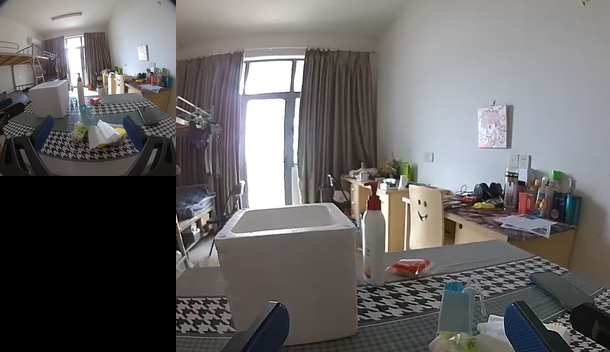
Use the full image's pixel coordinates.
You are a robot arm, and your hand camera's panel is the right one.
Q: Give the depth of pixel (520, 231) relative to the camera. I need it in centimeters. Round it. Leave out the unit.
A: 89
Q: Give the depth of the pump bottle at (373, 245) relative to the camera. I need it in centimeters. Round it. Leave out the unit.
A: 46
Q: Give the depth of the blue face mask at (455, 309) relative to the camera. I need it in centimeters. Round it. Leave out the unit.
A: 28
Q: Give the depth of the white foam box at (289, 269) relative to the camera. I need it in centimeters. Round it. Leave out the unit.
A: 27
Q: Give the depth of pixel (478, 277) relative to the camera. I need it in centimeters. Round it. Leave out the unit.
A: 51
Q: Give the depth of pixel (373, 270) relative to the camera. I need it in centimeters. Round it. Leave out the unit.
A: 46
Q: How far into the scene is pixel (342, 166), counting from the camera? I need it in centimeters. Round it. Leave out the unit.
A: 389
